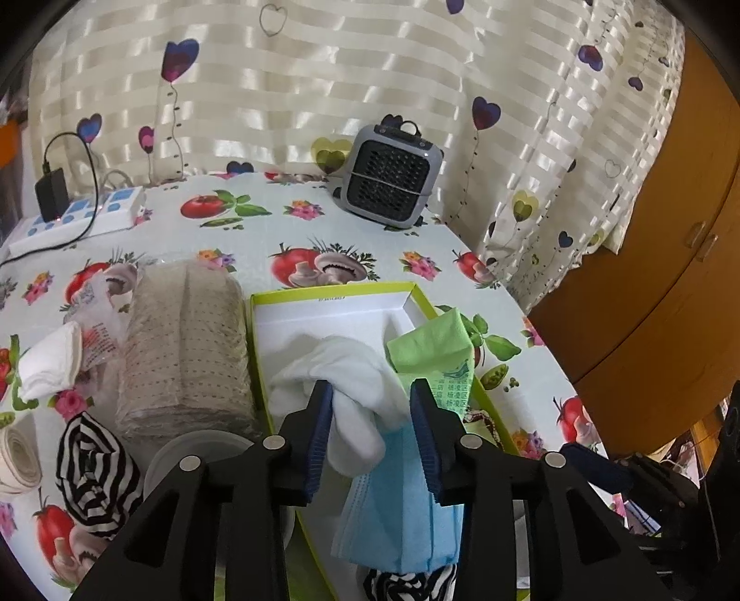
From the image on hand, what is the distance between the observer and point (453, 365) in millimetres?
169

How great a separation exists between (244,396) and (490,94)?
560 mm

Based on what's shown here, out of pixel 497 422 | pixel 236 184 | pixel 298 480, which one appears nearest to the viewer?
pixel 298 480

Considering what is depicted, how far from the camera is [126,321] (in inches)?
5.25

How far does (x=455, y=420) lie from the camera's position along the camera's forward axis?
89 millimetres

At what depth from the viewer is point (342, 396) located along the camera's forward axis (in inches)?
4.62

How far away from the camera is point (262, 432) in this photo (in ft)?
0.45

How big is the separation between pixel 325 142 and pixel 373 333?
0.35 meters

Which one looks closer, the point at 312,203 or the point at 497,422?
the point at 497,422

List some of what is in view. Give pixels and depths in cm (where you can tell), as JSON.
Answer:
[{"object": "blue face mask", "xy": [398, 508], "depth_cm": 10.8}, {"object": "green cloth", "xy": [439, 351], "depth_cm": 18.8}, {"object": "fruit-print tablecloth", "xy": [300, 230], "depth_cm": 33.4}, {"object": "cream roll", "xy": [18, 452]}, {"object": "shallow box", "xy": [423, 298], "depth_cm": 25.8}, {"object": "beige roll", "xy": [184, 341], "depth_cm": 12.7}]

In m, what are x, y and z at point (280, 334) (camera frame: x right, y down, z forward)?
(-0.071, 0.016, 0.221)

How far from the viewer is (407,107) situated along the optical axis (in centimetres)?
38.9

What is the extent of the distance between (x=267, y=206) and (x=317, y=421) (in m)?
0.35

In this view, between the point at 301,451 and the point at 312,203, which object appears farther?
the point at 312,203

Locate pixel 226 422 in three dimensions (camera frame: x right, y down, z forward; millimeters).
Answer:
(-70, 53, 119)

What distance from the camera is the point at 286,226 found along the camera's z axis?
333 mm

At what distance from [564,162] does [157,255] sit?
2.529 ft

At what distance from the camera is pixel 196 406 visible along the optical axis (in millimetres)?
111
